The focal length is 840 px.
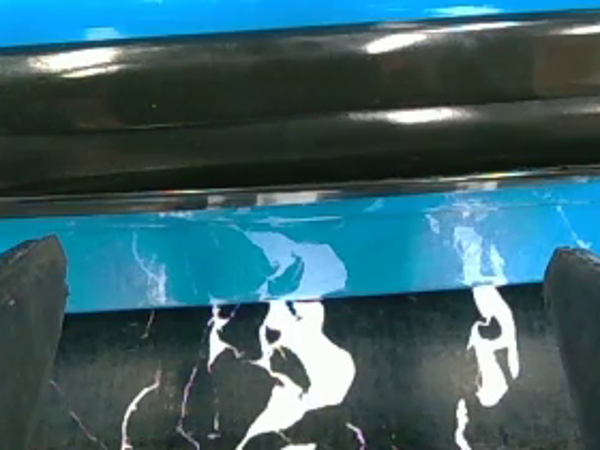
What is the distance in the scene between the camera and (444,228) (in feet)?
0.611

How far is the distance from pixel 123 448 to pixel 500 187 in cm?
12.7

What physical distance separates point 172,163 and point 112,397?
0.354 feet

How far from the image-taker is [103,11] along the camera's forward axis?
4.97 inches

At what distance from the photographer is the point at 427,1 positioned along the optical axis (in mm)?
127

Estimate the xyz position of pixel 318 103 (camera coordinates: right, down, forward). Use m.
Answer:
(0.003, -0.020, 0.136)

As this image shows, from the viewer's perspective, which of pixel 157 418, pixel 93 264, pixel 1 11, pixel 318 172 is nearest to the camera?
pixel 1 11

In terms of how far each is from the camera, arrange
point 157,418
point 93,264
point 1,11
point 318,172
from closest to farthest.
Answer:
1. point 1,11
2. point 318,172
3. point 93,264
4. point 157,418

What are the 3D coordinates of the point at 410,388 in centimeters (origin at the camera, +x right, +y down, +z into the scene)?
(3.0, 4.4, 22.9)

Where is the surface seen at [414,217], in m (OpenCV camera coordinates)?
(0.025, -0.002, 0.180)

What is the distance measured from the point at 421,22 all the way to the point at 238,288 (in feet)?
0.332

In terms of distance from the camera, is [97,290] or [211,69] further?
[97,290]

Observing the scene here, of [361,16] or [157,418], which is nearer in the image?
[361,16]

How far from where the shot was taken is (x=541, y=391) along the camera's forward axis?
0.746 ft

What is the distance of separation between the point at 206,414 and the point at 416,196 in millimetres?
103

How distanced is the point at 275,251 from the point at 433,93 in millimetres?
69

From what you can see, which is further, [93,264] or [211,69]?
[93,264]

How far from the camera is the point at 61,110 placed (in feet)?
0.440

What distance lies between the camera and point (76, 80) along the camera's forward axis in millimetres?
131

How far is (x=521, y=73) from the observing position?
134 millimetres

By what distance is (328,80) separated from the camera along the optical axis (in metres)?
0.133

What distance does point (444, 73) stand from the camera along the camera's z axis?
133mm
